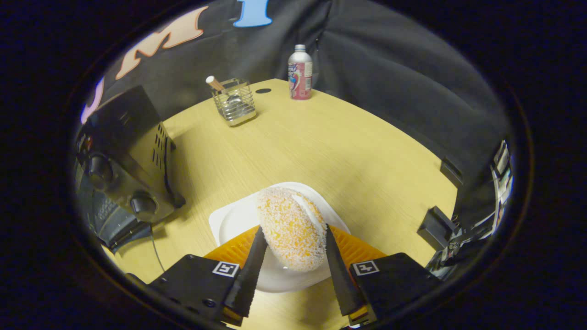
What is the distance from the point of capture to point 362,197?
19.2cm

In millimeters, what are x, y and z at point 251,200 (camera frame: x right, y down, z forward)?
(-57, 41, 178)

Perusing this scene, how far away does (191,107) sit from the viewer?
0.429 metres

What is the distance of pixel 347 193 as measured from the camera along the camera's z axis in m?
0.197

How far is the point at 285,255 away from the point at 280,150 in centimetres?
18.8

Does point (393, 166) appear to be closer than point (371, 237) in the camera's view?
No

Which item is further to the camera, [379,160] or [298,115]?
[298,115]

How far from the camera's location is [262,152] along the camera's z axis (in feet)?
0.800

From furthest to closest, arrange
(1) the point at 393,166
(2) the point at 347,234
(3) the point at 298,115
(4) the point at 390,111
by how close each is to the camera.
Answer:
(4) the point at 390,111 > (3) the point at 298,115 > (1) the point at 393,166 > (2) the point at 347,234

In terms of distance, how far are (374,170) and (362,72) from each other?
1.782 ft

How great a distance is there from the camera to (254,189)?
0.202 meters

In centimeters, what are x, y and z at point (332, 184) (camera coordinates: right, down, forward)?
(4.9, 2.1, 20.6)

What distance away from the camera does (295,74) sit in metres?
0.312

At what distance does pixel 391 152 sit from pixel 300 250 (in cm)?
25.2

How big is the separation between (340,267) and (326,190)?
13.6 centimetres

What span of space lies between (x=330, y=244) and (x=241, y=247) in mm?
69

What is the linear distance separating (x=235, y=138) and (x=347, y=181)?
8.73 inches

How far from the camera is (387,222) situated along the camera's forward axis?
169mm

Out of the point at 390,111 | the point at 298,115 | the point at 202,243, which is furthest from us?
the point at 390,111

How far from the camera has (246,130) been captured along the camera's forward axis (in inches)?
11.16

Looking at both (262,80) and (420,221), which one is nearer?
(420,221)

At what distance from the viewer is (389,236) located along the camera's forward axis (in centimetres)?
15.7

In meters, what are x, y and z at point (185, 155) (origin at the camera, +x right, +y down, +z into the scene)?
(-0.233, -0.037, 0.248)
